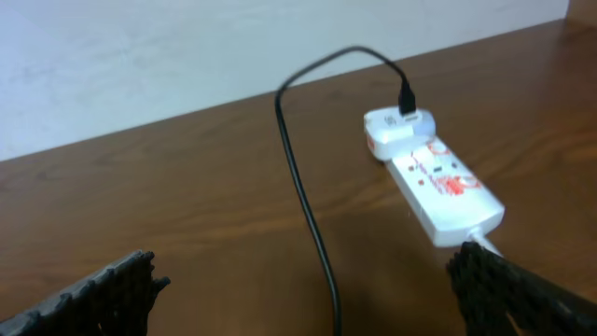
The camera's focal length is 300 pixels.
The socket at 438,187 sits 22.7 centimeters from the gripper's fingertips.
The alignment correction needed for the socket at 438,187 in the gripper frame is 13.1 centimeters right and 6.2 centimeters down.
